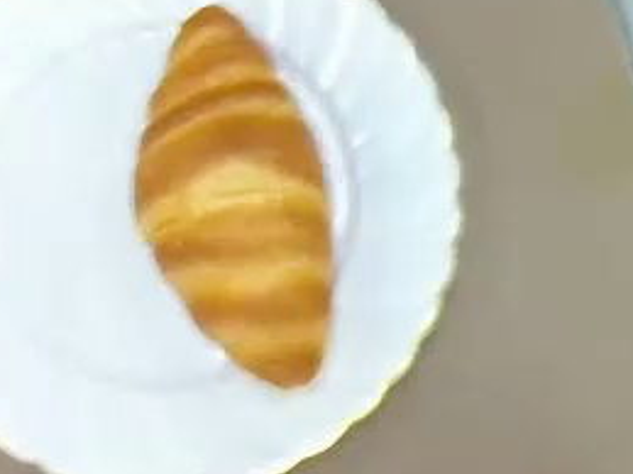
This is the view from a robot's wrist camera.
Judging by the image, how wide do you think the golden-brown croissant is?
about 6.7 cm

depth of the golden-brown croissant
about 28.5 cm

